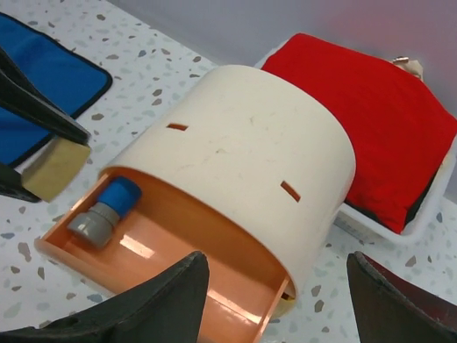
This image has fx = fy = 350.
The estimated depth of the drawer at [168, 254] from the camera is 31.1 cm.
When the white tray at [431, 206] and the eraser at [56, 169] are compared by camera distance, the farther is the white tray.
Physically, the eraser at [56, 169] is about 2.9 cm in length.
